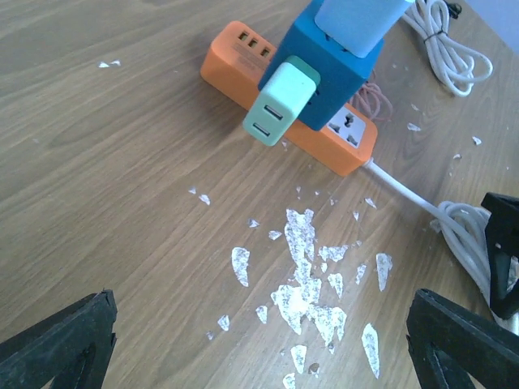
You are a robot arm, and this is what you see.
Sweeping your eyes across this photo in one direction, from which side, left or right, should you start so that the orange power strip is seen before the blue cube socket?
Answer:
Left.
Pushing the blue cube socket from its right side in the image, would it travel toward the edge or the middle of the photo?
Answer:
The middle.
